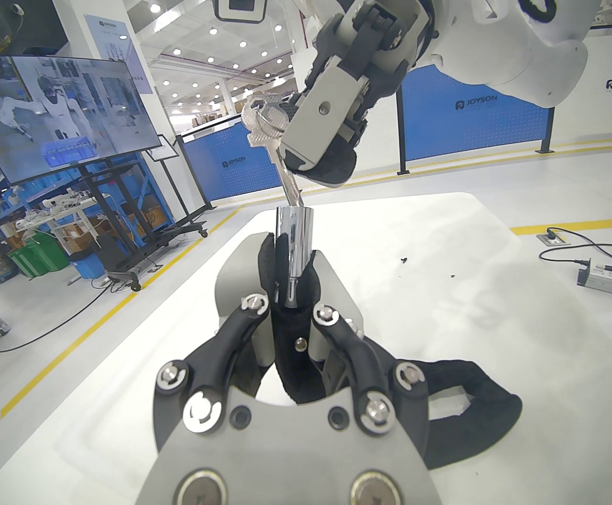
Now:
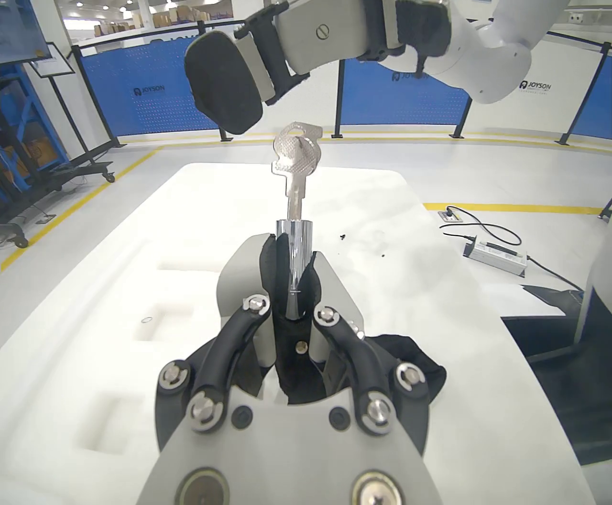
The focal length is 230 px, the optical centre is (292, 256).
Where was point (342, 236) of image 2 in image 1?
[403, 259]
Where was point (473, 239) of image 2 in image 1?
[587, 263]
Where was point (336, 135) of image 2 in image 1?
[402, 171]
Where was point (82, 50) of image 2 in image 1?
[184, 138]
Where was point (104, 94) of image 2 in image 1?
[201, 169]
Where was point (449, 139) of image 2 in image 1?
[537, 156]
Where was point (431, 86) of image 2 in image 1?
[502, 106]
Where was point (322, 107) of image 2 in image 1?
[384, 149]
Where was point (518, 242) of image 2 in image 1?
out of view
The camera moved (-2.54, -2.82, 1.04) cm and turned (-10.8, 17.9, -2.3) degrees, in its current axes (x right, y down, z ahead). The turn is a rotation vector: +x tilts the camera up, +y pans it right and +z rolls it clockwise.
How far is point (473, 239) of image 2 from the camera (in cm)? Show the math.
Same point in image 1: (587, 263)
Lens distortion: too large to triangulate
Depth ≈ 125.3 cm
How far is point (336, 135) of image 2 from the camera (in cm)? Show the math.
Same point in image 1: (402, 171)
Lens distortion: small
Corrected for the turn = (402, 171) rotated by (10.8, -17.9, 2.3) degrees = (332, 132)
Parallax in x = 332 - 336 = -4 px, too small to triangulate
Depth ≈ 271.5 cm
